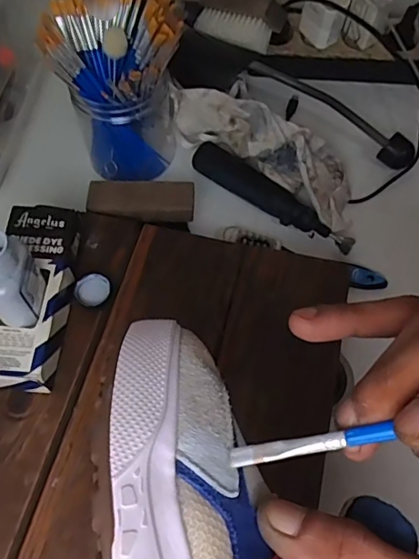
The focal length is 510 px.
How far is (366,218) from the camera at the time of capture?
0.55 meters

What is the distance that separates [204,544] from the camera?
0.16 m

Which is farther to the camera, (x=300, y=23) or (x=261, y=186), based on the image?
(x=300, y=23)

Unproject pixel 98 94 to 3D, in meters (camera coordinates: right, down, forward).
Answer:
(-0.097, -0.161, 0.450)

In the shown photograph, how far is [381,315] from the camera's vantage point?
0.620 ft

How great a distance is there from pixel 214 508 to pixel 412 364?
0.255 ft

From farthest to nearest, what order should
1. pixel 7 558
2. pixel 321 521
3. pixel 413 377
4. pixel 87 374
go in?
pixel 87 374, pixel 7 558, pixel 321 521, pixel 413 377

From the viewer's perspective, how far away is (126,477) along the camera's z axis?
0.16m

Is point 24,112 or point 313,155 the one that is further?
point 24,112

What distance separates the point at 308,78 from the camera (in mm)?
589

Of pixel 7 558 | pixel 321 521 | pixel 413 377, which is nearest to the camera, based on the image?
pixel 413 377

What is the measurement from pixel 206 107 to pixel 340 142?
15.2 cm

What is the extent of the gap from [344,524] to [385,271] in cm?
43.6

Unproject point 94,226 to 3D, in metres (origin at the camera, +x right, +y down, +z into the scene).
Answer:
(-0.099, -0.046, 0.442)

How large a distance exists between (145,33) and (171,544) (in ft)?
1.30

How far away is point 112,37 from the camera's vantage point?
44.8 centimetres

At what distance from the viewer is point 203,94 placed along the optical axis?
1.636 ft

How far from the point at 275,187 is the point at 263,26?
0.17 m

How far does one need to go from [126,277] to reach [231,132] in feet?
0.64

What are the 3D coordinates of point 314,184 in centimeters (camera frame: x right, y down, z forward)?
(9.8, -8.9, 48.4)

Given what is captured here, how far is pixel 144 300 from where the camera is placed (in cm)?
40.8

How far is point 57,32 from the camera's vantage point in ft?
1.39

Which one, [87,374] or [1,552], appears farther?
[87,374]
